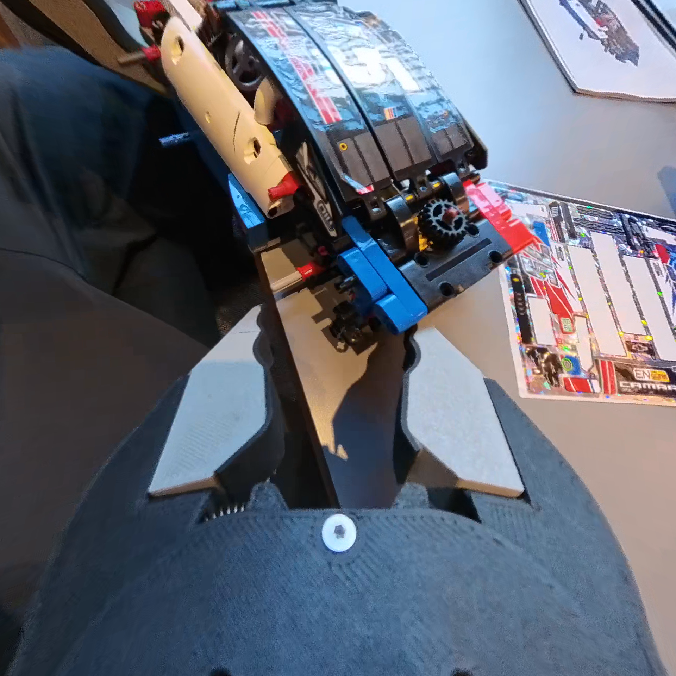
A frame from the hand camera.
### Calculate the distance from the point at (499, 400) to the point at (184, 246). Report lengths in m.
0.429 meters

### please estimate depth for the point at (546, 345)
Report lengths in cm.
17.6 centimeters

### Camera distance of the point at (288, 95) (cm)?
9.9 centimeters

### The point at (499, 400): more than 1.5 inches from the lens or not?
yes

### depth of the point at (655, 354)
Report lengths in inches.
7.5 inches

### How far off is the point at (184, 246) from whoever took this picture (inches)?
15.4 inches

